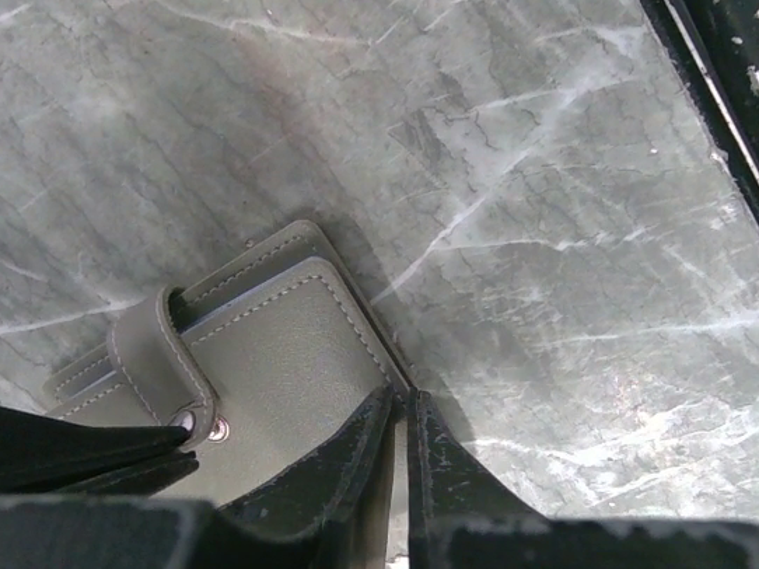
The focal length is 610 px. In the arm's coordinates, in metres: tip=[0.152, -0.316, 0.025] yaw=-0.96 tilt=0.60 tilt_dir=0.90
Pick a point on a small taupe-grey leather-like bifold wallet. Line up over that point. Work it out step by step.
Small taupe-grey leather-like bifold wallet: pixel (244, 356)
Going straight down, the gripper lands at: (415, 378)
Offset right in the picture ~ -0.046 m
Offset up in the picture ~ 0.006 m
Picture right, in the arm's axes = (cos(yaw), sin(yaw)) = (cos(-0.96), sin(-0.96)) = (0.574, -0.819)
Picture up, in the arm's axes = (-sin(yaw), cos(yaw)) = (0.819, 0.574)
Move = offset right * picture right + offset up * picture up = -0.046 * (0.574, -0.819) + 0.006 * (0.819, 0.574) = (-0.021, 0.041) m
Target = tip + move = (0.152, -0.316) + (-0.021, 0.041) = (0.131, -0.275) m
Distance to move = sqrt((-0.021)**2 + 0.041**2) = 0.046 m
Lined up before the move (within 0.02 m)? 0.046 >= 0.02, so no
